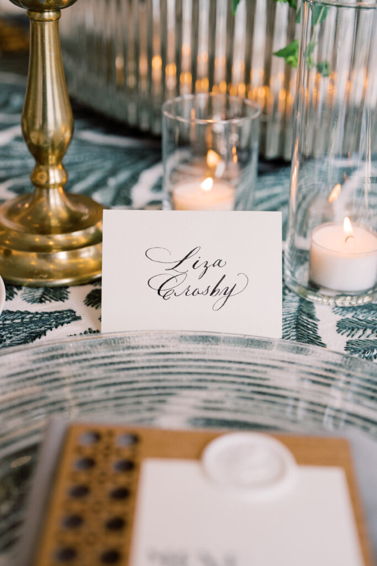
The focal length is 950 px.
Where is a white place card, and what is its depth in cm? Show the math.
Pixel: (191, 271)
Edge pixels: (103, 267), (280, 274)
Apparent size = √((280 - 103)² + (274 - 267)²) = 177 px
True size ≈ 8.5 cm
Depth = focal length × true size / apparent size = 950 × 8.5 / 177 = 45.6 cm
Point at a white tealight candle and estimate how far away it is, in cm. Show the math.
Pixel: (203, 195)
Edge pixels: (172, 195), (234, 195)
Apparent size = 234 - 172 = 62 px
True size ≈ 3.6 cm
Depth = focal length × true size / apparent size = 950 × 3.6 / 62 = 55.2 cm
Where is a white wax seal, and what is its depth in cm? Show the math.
Pixel: (249, 464)
Edge pixels: (202, 455), (295, 472)
Apparent size = √((295 - 202)² + (472 - 455)²) = 95 px
True size ≈ 3.4 cm
Depth = focal length × true size / apparent size = 950 × 3.4 / 95 = 34.0 cm
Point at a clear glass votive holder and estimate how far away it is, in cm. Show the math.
Pixel: (210, 152)
Edge pixels: (206, 210), (213, 94)
Apparent size = √((213 - 206)² + (210 - 94)²) = 116 px
True size ≈ 6.8 cm
Depth = focal length × true size / apparent size = 950 × 6.8 / 116 = 55.7 cm
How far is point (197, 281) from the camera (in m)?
0.46
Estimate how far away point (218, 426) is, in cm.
36.2
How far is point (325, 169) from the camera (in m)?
0.50
